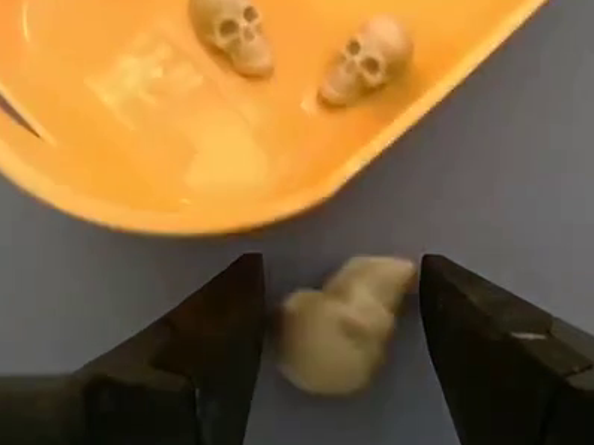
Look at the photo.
The estimated width of the cream skull trinket at (341, 318) is 23 millimetres.
The distance from the camera to the cream skull trinket at (341, 318) comes out to 96 millimetres.
The camera sees the small orange tray at (208, 112) at a depth of 114 millimetres.
